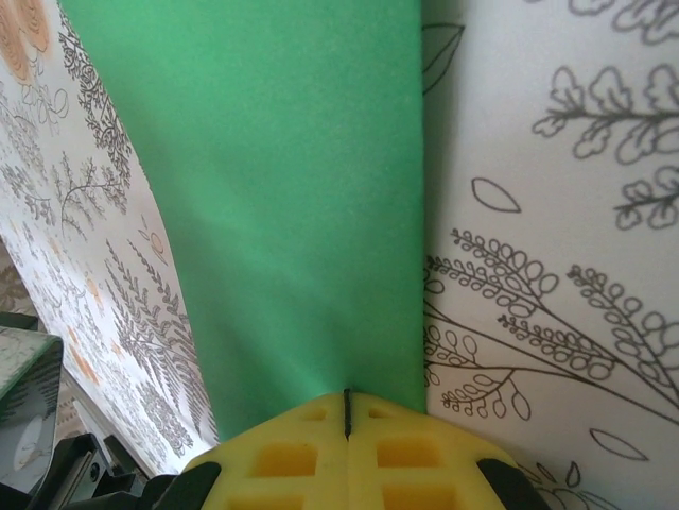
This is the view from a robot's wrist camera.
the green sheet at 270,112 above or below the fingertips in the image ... above
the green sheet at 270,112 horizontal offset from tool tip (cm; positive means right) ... -1.4
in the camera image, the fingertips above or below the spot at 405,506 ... above
